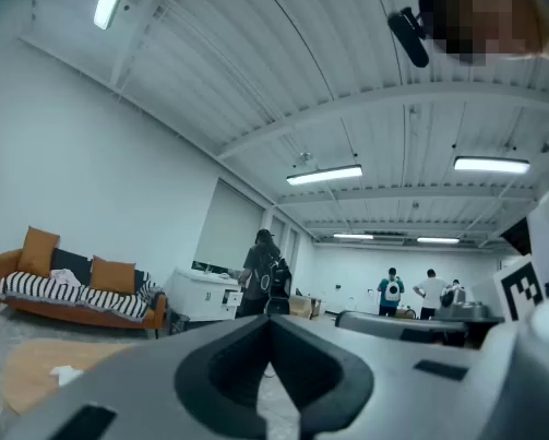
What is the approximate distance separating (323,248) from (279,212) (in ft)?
8.169

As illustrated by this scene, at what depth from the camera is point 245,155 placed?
2.804 m

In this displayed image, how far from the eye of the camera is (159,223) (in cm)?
201.3

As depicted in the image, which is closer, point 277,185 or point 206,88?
point 206,88

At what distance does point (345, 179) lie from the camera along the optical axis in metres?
2.943

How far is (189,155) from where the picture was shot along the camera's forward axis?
94.59 inches

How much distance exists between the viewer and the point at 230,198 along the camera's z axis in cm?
326.1

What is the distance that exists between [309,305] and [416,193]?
9.817 feet

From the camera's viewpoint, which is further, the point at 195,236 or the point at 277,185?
the point at 277,185

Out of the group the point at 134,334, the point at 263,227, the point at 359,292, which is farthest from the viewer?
the point at 359,292

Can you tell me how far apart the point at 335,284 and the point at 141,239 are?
5.526m

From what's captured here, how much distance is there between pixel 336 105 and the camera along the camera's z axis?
153.3cm

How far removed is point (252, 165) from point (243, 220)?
1180mm

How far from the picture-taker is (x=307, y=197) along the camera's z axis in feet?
12.143

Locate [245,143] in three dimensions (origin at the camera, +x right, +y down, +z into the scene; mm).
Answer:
(-416, -1105, 2269)

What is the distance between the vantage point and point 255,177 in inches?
134.29

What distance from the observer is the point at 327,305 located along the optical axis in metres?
5.099

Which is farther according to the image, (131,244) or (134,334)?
(131,244)

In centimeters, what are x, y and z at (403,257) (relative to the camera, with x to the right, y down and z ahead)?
(419.2, 112.3, 452.1)

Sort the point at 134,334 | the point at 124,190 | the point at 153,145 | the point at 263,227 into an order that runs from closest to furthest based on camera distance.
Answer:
the point at 134,334 < the point at 124,190 < the point at 153,145 < the point at 263,227

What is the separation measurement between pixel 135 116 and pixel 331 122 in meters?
2.595

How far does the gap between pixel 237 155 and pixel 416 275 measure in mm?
6007

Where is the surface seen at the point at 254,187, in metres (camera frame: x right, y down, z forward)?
(-0.405, -0.684, 3.399)
